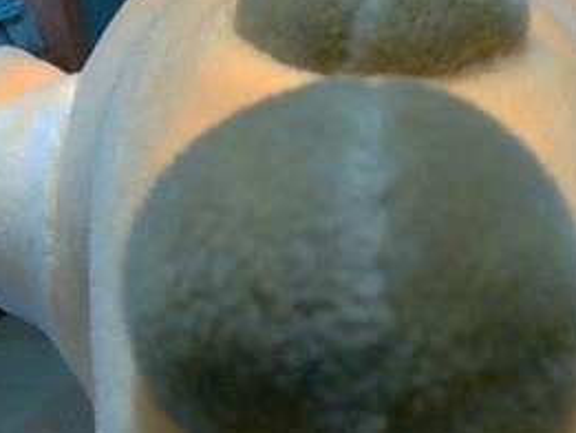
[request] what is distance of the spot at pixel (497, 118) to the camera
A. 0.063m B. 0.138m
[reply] A
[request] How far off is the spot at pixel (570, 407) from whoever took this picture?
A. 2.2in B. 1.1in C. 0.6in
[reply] A
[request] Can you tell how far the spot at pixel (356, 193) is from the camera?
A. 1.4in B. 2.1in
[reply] B
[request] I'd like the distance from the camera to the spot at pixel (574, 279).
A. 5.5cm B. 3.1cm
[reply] A
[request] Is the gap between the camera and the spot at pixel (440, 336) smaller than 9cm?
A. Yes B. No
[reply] A
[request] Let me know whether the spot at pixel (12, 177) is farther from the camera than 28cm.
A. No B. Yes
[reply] A
